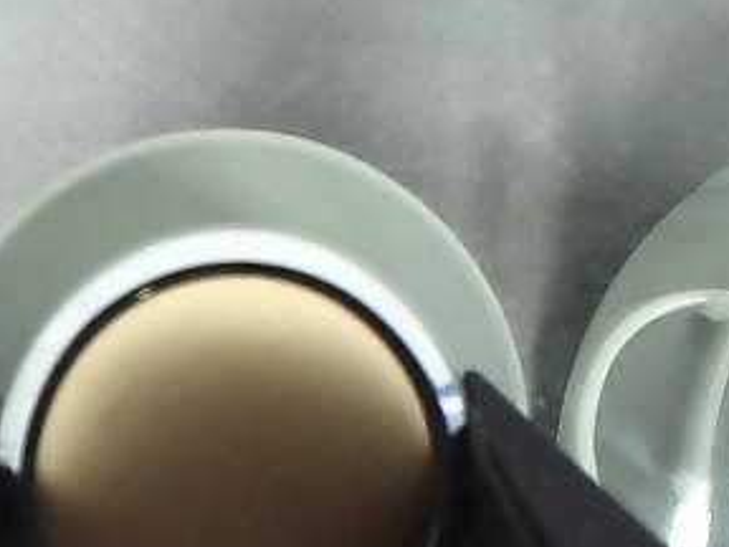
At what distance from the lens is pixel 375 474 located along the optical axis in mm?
110

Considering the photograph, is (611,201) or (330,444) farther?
(611,201)

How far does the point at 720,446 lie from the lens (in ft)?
0.95

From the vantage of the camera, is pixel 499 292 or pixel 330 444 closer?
pixel 330 444

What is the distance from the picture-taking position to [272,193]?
0.13 m

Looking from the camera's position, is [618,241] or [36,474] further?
[618,241]

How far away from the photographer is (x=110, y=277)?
0.354ft

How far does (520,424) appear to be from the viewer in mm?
116

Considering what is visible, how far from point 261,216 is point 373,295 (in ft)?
0.06

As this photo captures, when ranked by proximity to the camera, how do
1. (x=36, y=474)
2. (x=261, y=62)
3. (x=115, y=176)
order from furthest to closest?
(x=261, y=62), (x=115, y=176), (x=36, y=474)

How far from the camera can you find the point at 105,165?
0.424 ft

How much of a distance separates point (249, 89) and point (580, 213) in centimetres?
12.7

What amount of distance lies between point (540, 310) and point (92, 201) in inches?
12.03

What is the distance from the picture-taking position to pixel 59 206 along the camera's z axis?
0.420ft

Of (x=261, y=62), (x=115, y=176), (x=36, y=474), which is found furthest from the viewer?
(x=261, y=62)

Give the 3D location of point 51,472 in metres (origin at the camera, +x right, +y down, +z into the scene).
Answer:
(-0.029, 0.018, 0.107)

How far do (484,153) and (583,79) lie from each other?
4.7 centimetres

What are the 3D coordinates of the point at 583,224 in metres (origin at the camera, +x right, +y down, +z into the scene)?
(0.078, -0.018, 0.422)

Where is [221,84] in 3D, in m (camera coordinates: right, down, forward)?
(-0.051, -0.067, 0.404)

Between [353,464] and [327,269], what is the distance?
0.02 metres

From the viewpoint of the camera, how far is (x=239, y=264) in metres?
0.11

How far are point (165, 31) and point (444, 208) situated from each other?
11.9 centimetres

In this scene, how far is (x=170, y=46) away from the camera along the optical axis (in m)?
0.40
